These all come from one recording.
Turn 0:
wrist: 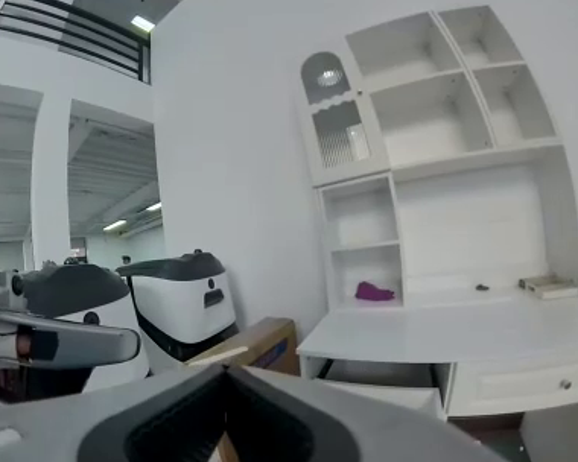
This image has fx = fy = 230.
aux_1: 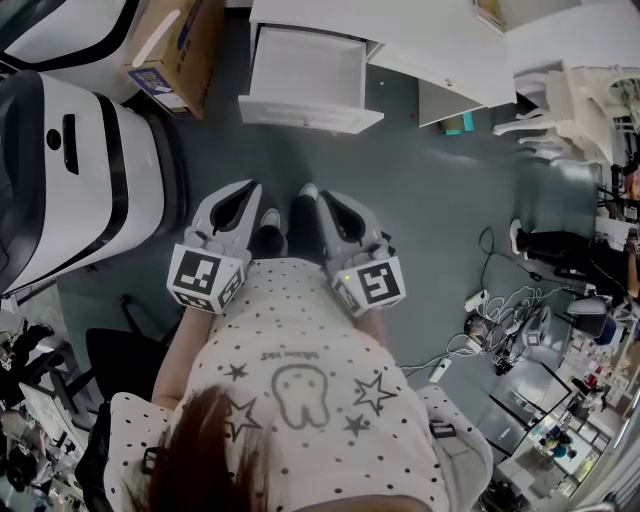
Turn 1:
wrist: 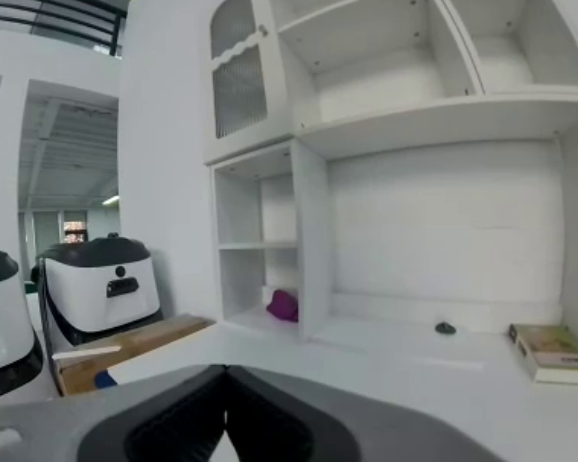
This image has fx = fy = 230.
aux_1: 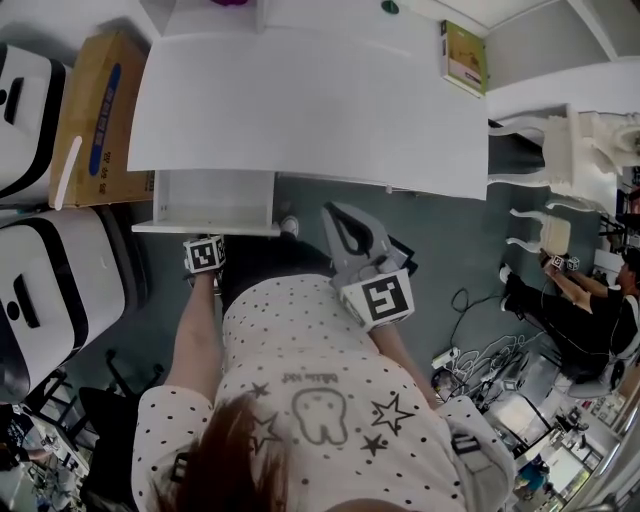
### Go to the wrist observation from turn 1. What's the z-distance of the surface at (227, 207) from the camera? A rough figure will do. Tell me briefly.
Roughly 698 mm from the viewpoint.

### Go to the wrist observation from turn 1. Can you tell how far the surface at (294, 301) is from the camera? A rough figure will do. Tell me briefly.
743 mm, roughly.

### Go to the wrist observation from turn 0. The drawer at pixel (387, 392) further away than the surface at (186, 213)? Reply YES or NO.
NO

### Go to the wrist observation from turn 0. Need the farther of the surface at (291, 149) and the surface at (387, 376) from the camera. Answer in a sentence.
The surface at (291, 149) lies farther out.

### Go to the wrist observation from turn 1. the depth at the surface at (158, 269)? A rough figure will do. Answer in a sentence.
It's roughly 1231 mm from the lens.

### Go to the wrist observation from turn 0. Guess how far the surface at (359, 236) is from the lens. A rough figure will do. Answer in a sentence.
That's 1118 mm.

